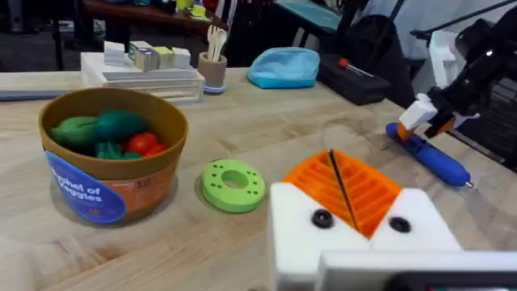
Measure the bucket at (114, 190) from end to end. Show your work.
True size ≈ 15.4 cm
Edge pixels: (113, 88), (113, 221)
Size in pixels = 221 - 88 = 133 px
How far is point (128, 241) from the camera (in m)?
0.304
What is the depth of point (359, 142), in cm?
64.6
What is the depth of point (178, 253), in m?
0.309
